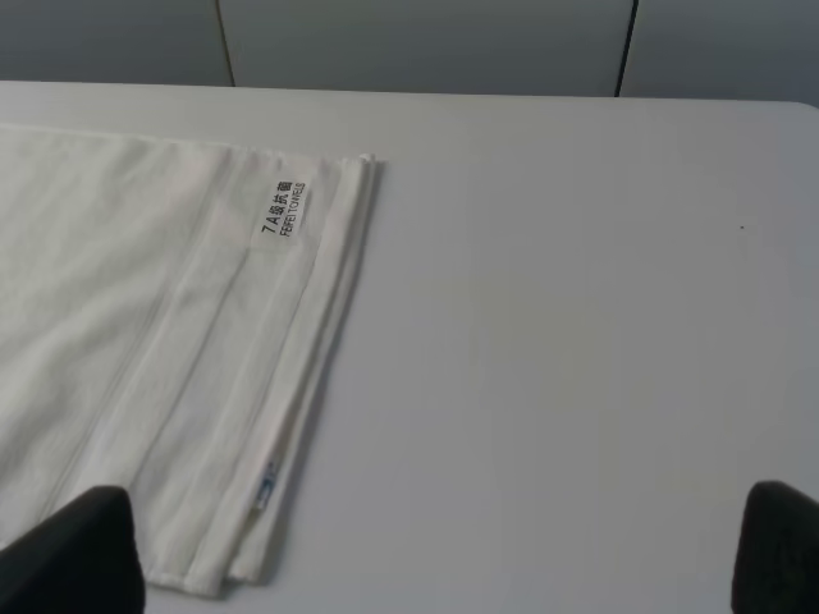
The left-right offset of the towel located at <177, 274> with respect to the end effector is 143 mm left.
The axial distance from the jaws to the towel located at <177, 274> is 381 mm.
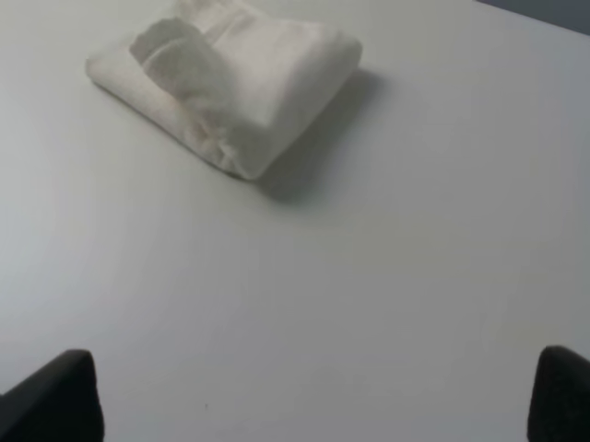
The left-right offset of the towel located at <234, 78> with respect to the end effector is 43 mm left.
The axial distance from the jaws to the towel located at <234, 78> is 383 mm.
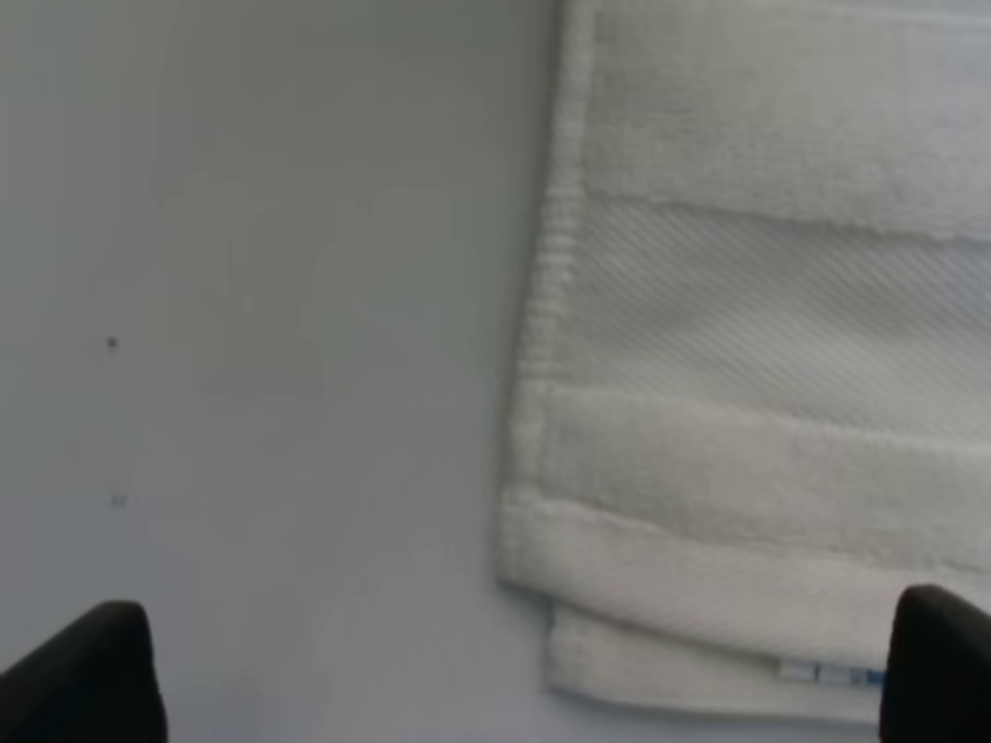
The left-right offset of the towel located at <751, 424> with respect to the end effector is 36 mm right.
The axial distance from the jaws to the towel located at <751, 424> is 28 mm.
